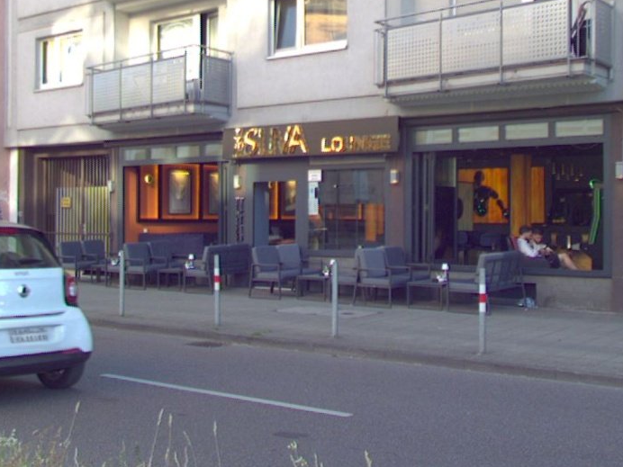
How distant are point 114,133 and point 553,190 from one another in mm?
10032

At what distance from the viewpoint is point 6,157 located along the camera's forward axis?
22.5 meters

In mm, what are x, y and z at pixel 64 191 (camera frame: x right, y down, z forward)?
(-6513, -1084, 23133)

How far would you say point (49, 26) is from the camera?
841 inches

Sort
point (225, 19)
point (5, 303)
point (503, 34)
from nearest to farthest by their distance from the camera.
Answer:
point (5, 303) < point (503, 34) < point (225, 19)

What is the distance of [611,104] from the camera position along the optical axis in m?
13.7

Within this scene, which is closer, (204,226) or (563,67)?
(563,67)

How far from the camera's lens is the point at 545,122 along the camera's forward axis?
14.5m

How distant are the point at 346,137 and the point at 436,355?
6.65 meters

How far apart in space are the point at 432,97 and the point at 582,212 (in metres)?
8.87

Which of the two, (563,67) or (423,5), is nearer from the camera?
(563,67)

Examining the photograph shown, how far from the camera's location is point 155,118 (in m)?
18.0

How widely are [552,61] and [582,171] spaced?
6.45m

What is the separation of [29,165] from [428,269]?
11.7 m

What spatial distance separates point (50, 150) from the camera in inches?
864

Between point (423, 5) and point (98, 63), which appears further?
point (98, 63)

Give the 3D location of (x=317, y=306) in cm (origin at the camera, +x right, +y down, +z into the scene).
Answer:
(8, 117, 1508)

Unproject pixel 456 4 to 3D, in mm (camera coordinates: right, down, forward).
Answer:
(2496, -3868, 15650)

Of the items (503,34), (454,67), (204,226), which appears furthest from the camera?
(204,226)

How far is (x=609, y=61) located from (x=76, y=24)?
12550 mm

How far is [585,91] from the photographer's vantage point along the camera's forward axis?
45.2 ft

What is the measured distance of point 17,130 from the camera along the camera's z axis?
72.3 ft

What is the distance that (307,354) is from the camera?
36.4 feet
